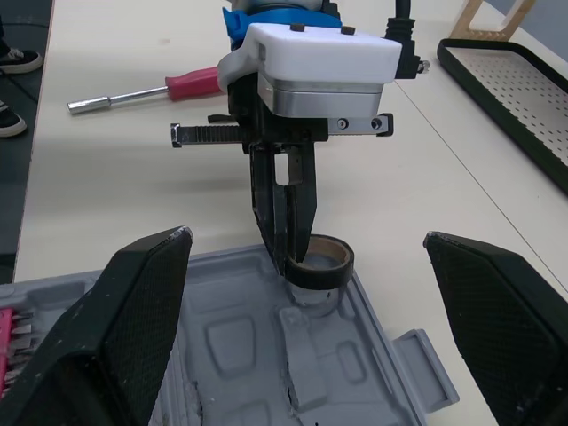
Q: At what distance from the camera does the point at column 438, row 71 appear?
A: 18.9in
Q: Determine whether the point at column 399, row 15 is positioned at a distance of less than 2in from the camera.
A: nope
Q: The point at column 329, row 256 is how far from the camera?
A: 8.3in
Q: How far does the camera sit from the point at column 528, row 387?
A: 2.5in
